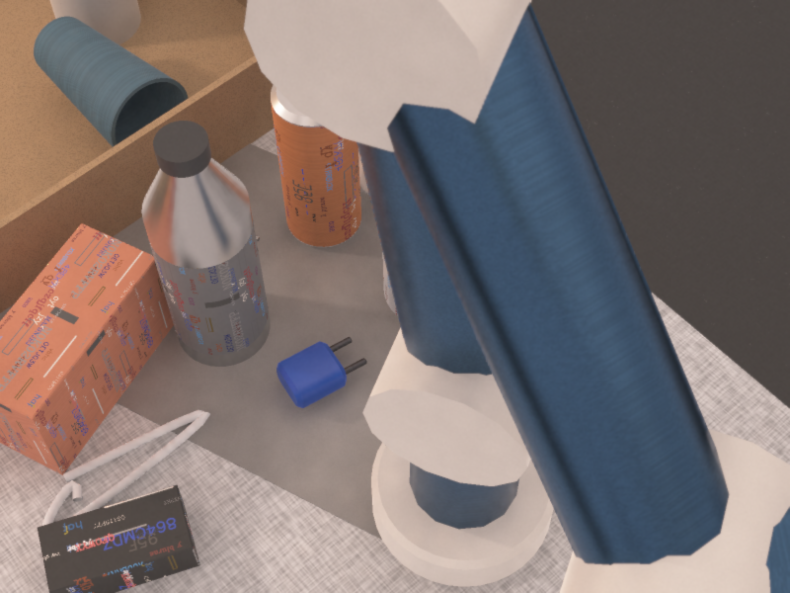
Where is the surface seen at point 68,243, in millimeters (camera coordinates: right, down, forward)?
(-205, -33, 766)

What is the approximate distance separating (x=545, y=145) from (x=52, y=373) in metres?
0.411

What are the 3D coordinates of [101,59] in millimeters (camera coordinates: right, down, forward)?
(-206, -166, 857)

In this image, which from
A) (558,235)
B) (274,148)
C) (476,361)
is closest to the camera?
(558,235)

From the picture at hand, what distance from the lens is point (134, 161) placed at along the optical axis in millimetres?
829

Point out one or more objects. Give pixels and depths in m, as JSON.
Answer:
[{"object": "box", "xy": [77, 345], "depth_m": 0.725}, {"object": "plug", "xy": [314, 373], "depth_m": 0.776}]

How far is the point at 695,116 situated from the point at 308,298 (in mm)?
1289

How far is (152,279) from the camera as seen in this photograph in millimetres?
766

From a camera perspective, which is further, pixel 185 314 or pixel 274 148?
pixel 274 148

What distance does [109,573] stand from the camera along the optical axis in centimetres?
69.7

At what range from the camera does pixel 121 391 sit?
2.590 feet

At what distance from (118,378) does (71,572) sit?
0.435 ft

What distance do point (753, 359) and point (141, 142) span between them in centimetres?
113.4

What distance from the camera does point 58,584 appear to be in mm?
693

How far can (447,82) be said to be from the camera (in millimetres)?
386

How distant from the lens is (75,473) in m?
0.756

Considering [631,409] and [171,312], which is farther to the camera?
[171,312]

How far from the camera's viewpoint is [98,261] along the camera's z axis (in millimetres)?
759
